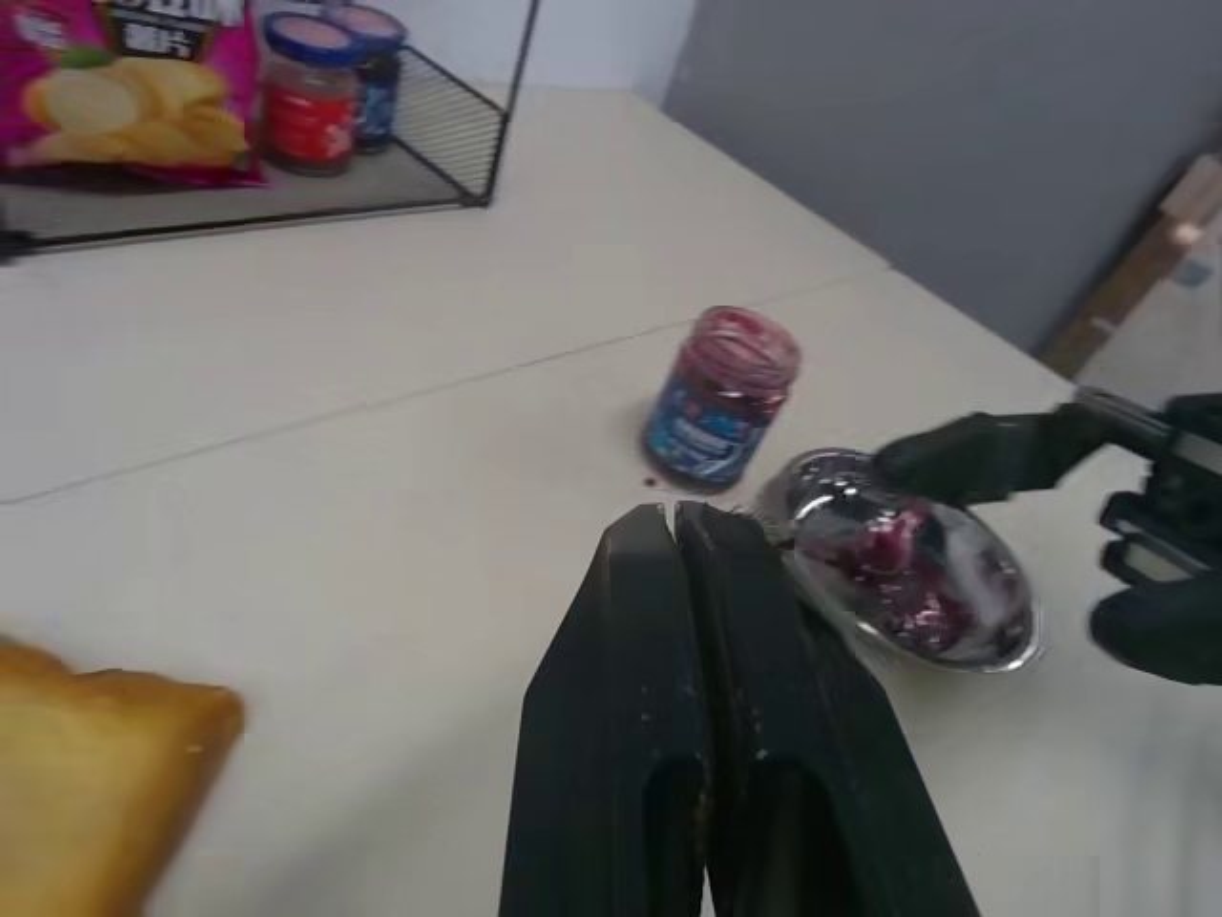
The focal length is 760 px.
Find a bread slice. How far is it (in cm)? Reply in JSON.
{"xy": [111, 755], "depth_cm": 19.1}
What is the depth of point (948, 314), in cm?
73.5
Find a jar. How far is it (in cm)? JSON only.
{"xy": [722, 396], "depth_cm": 34.7}
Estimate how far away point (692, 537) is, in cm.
8.5
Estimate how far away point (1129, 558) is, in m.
0.274
